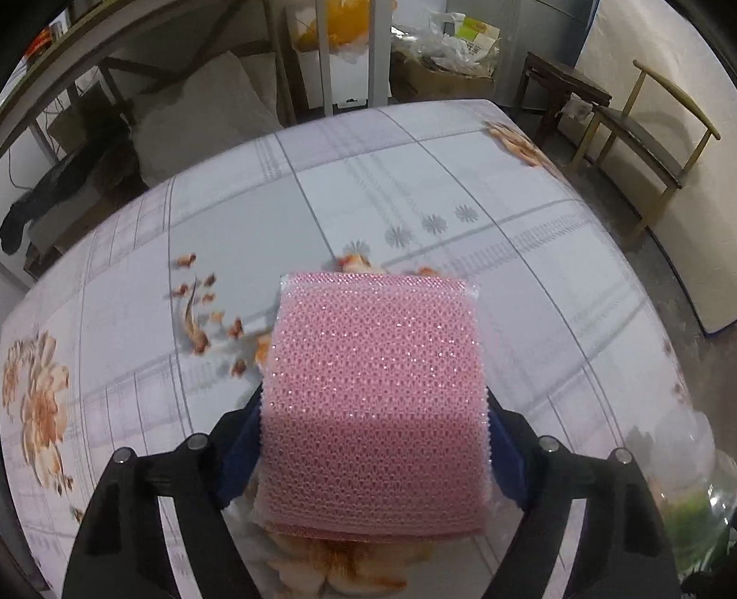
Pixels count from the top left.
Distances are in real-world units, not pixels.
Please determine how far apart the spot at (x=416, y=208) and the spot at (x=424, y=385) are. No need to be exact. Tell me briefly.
Looks like 0.11 m.
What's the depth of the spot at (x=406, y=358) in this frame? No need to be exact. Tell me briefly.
The camera is 0.10 m from the spot at (x=406, y=358).
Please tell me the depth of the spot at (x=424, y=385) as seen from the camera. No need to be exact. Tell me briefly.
About 0.09 m from the camera.
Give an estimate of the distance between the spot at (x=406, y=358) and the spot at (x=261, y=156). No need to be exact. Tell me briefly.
0.18 m
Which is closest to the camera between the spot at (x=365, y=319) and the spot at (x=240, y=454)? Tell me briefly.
The spot at (x=240, y=454) is nearer.
